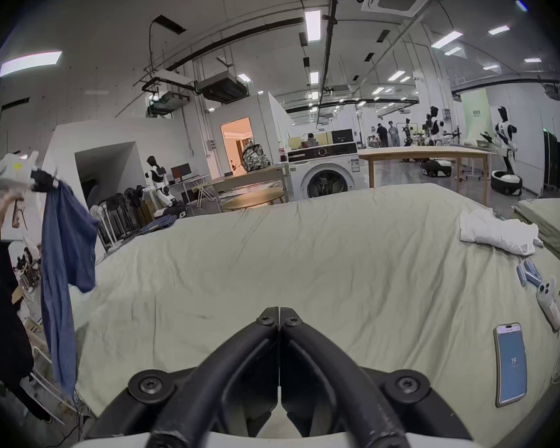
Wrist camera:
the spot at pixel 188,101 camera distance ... 490.8 cm
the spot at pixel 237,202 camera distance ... 198.3 cm
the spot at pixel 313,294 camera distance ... 37.6 cm
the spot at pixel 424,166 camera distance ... 317.6 cm
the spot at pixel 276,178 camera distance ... 171.3 cm
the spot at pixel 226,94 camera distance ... 482.9 cm
